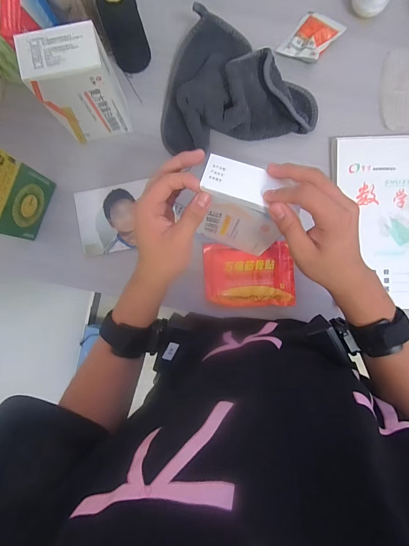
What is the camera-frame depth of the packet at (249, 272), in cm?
44.8
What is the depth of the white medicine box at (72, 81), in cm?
38.2
